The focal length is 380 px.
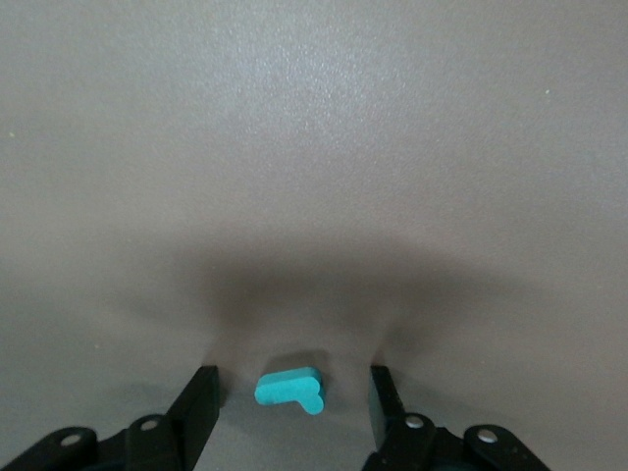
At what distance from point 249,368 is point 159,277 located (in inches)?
1.98

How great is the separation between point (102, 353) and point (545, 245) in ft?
0.581

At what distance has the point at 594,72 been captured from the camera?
0.437 feet

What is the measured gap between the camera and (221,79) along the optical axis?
13.3 centimetres

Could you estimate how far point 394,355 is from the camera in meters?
0.151

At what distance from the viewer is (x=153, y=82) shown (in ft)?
0.436

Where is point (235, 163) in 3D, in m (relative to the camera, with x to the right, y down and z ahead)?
(-0.030, -0.028, 0.138)

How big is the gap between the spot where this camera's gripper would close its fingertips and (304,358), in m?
0.021

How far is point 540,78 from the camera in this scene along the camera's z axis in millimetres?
134

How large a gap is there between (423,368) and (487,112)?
100 millimetres

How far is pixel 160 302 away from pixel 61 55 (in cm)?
9.4

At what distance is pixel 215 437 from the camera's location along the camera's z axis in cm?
15.6

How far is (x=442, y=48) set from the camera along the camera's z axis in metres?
0.132

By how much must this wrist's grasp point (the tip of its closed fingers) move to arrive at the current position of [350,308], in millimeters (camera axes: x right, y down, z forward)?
(23, -36, -17)

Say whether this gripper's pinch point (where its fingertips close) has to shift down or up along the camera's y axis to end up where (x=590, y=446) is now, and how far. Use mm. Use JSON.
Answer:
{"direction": "down", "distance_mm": 24}

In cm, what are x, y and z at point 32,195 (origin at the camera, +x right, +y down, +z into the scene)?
(-10.5, -1.6, 13.9)

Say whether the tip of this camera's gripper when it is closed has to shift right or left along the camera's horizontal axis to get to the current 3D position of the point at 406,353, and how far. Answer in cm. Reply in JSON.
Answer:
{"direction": "right", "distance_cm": 4.6}

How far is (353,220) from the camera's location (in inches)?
5.57

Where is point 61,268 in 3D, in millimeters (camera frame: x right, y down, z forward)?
(-97, 11, 144)

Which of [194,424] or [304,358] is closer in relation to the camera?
[194,424]

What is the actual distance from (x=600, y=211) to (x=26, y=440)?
0.245 m

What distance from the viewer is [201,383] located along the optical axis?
0.465 feet

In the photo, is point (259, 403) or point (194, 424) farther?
point (259, 403)

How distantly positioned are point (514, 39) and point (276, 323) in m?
0.134
